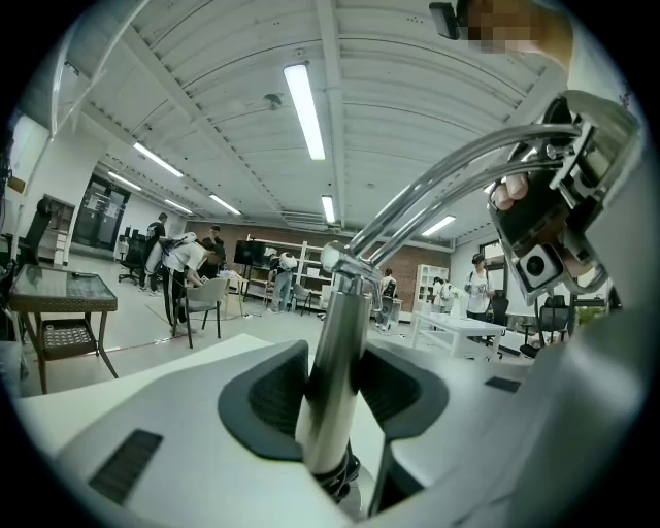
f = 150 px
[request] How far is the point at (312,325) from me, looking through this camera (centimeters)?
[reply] 310.0
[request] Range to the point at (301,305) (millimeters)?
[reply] 4241
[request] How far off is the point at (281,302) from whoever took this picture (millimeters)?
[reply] 3617
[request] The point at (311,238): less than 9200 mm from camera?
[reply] Yes
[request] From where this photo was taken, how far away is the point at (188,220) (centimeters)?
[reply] 487.3
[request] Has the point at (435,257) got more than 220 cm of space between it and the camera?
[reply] Yes
